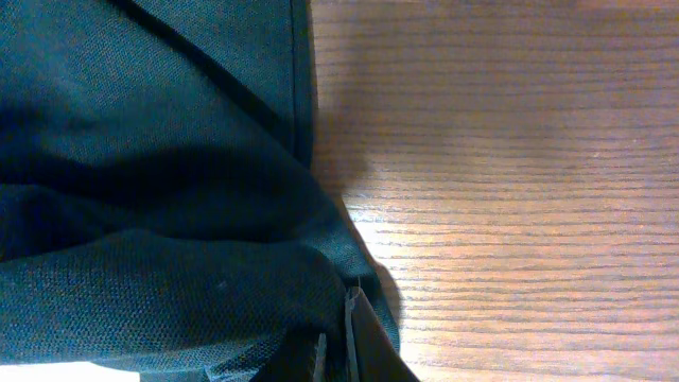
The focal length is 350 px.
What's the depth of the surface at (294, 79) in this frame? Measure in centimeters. approximately 13.3 centimeters
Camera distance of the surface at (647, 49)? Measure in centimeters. approximately 13.4 centimeters
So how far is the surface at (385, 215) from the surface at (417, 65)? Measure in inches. approximately 2.5 inches
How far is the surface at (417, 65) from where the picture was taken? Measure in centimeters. approximately 13.4 centimeters
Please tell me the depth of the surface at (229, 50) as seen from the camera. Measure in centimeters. approximately 13.1 centimeters
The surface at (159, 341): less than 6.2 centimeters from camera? no
